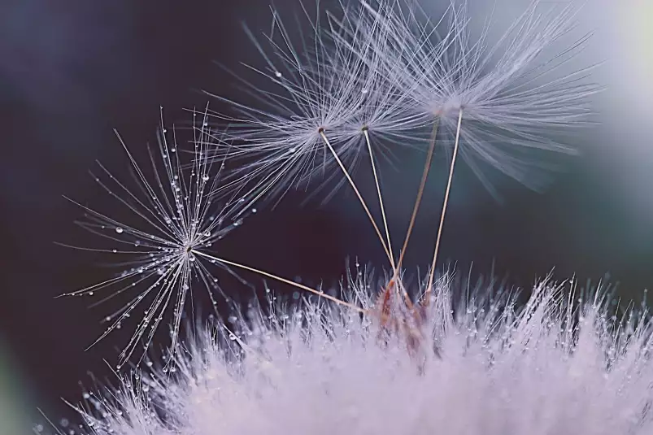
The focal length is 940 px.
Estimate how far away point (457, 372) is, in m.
0.03
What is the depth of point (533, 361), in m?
0.04
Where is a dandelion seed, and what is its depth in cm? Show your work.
Position in the image: (161, 237)
Edge pixels: (127, 358), (195, 129)
Span in pixels = √((195 − 127)² + (358 − 129)²) = 239 px
Actual span ≈ 1.2 cm
Distance = focal length × actual span / span in pixels = 940 × 1.2 / 239 = 4.7 cm
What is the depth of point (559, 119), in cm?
4.5
